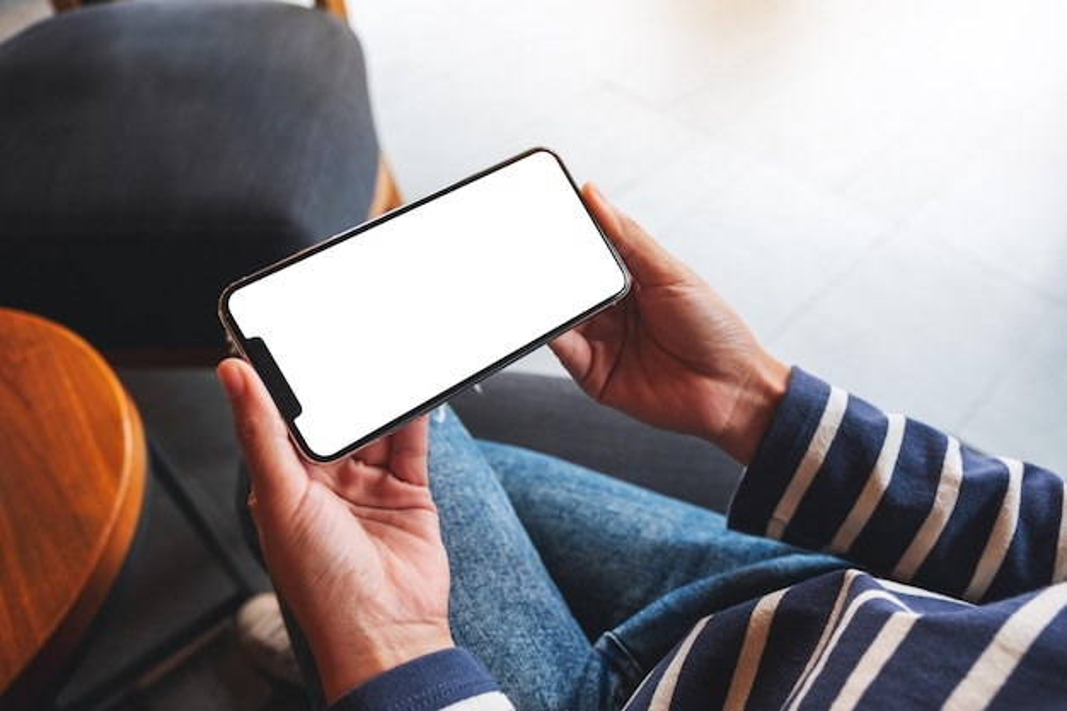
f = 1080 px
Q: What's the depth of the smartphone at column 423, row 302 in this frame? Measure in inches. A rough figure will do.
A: 17 inches
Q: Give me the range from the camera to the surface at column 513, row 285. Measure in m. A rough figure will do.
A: 0.43 metres
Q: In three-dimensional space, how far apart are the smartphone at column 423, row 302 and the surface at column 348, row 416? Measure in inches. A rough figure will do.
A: 2 inches
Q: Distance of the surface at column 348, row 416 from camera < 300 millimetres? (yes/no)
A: no
